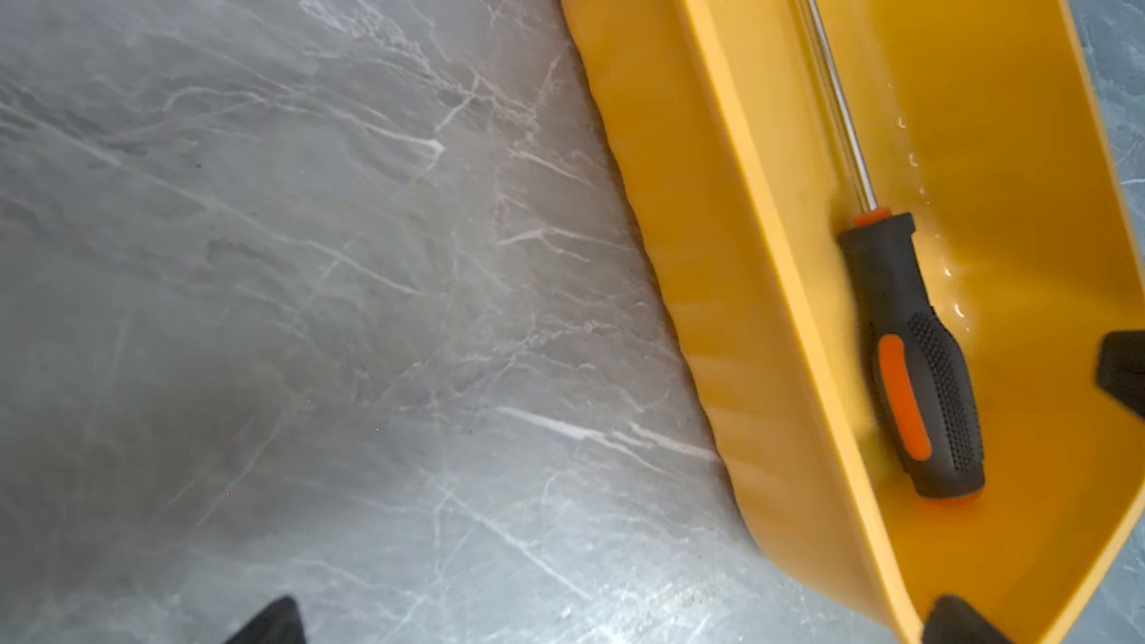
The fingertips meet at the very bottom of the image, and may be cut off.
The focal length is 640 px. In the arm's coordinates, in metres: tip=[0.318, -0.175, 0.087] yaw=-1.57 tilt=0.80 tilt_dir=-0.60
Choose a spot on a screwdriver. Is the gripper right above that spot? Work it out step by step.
Screwdriver: pixel (916, 356)
Going straight down, the gripper lands at: (465, 540)
Error right in the picture ≈ 0.156 m
Error up in the picture ≈ 0.045 m
Picture right, in the arm's axes = (cos(yaw), sin(yaw)) = (cos(-1.57), sin(-1.57)) = (0.001, -1.000)
Picture up, in the arm's axes = (-sin(yaw), cos(yaw)) = (1.000, 0.001)
Move = error right * picture right + error up * picture up = 0.156 * (0.001, -1.000) + 0.045 * (1.000, 0.001) = (0.045, -0.156) m
Goal = tip + move = (0.318, -0.175) + (0.045, -0.156) = (0.363, -0.331) m
Distance to move = sqrt(0.045^2 + (-0.156)^2) = 0.162 m
Lined up (within 0.02 m)? 0.162 >= 0.02, so no
